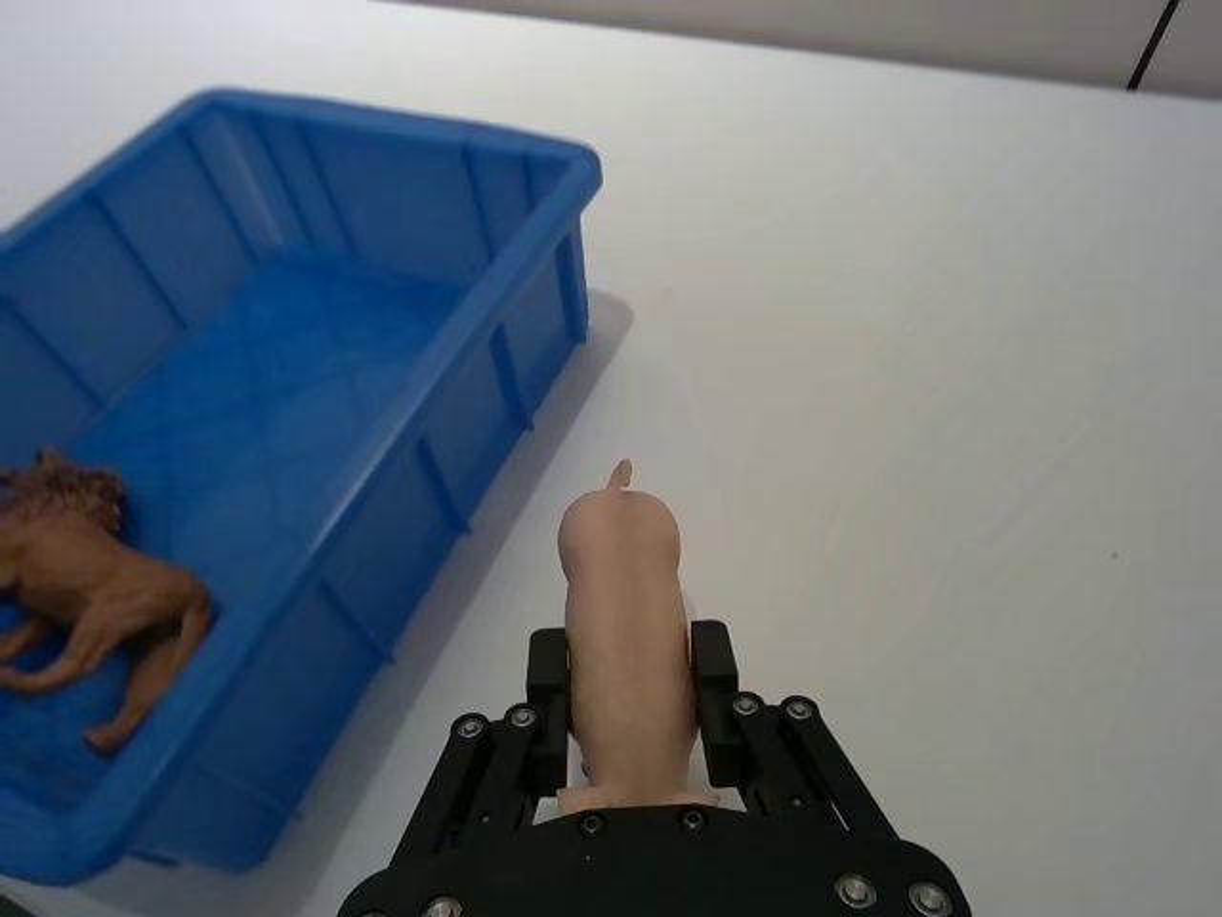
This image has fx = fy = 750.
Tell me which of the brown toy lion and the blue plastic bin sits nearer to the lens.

I'd say the brown toy lion.

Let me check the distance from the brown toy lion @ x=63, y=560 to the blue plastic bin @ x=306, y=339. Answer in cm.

~12.5 centimetres

